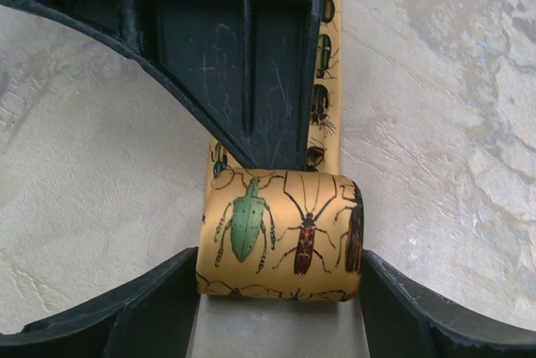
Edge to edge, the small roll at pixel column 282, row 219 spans 52 millimeters.
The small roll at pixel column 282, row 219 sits 115 millimeters from the camera.
